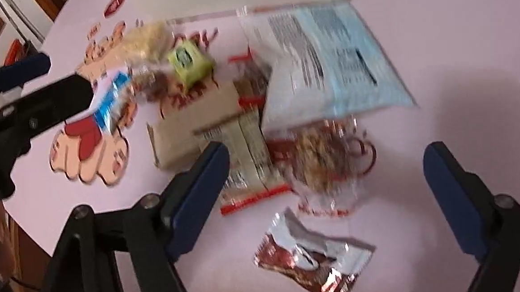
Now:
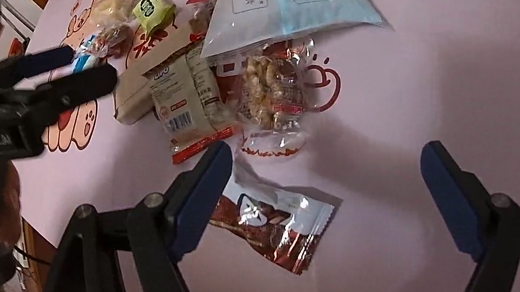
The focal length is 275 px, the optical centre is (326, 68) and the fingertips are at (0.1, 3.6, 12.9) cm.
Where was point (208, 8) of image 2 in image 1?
[254, 74]
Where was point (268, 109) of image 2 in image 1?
[322, 178]
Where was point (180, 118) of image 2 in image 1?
[233, 177]
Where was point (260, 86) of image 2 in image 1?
[315, 158]
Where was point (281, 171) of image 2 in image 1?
[328, 225]
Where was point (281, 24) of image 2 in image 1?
[334, 108]
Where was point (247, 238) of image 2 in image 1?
[298, 278]
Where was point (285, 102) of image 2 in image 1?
[337, 172]
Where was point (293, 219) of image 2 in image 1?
[338, 262]
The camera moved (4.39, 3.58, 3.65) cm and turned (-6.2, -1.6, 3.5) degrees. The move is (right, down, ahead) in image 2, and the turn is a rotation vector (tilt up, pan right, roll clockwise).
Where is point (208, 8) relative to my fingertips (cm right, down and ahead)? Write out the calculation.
In image 1: (254, 74)
Lens distortion: too large to triangulate
Estimated depth ≈ 22.9 cm
Right of the camera ≈ -10.7 cm
Down from the camera ≈ -5.5 cm
From the fingertips = (right, down, depth) - fingertips = (-10.7, -5.5, 22.9) - (0.1, 3.6, 12.9) = (-10.8, -9.1, 10.0) cm
If I closed now, would that point be between the fingertips? no
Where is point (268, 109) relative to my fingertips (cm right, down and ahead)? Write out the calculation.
In image 1: (322, 178)
Lens distortion: small
Corrected for the turn = (322, 178) rotated by (6.2, 1.6, -3.5) degrees = (335, 145)
Parallax in x = 335 - 268 = 67 px
Pixels from centre = 335 - 326 = 9 px
Depth = (focal length * move right - pixels from centre * move ahead) / parallax = (275 * 4.39 - 9 * 3.65) / 67 = (1207.25 - 32.85) / 67 = 1174.4 / 67 = 17.5 cm
Right of the camera = (x - centre x) * depth / focal length = (268 - 326) * 17.5 / 275 = -3.7 cm
Down from the camera = (y - centre y) * depth / focal length = (109 - 68) * 17.5 / 275 = 2.6 cm
From the fingertips = (right, down, depth) - fingertips = (-3.7, 2.6, 17.5) - (0.1, 3.6, 12.9) = (-3.8, -1.0, 4.6) cm
If I closed now, would that point be between the fingertips? no
